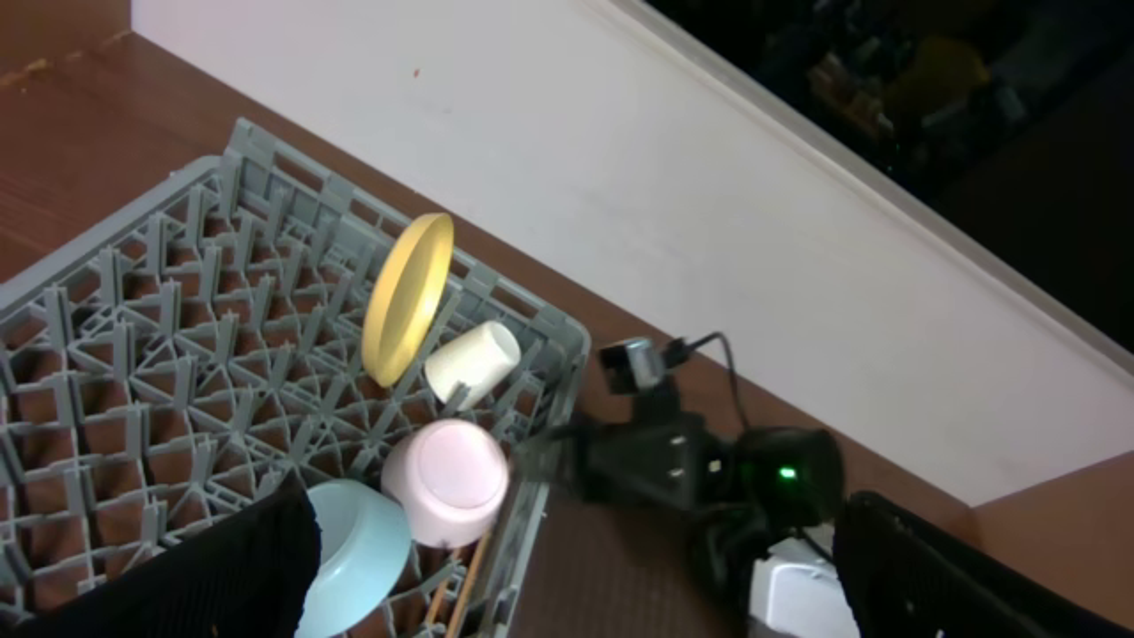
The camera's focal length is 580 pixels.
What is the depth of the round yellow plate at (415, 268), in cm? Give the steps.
True size ≈ 16.5 cm
Edge pixels: (374, 375), (439, 213)
Size in pixels = sqrt((439 - 374)^2 + (375 - 213)^2) = 175 px
Depth = focal length * true size / size in pixels = 580 * 16.5 / 175 = 54.7 cm
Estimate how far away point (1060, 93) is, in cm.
74.7
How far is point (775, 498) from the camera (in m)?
0.431
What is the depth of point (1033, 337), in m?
0.828
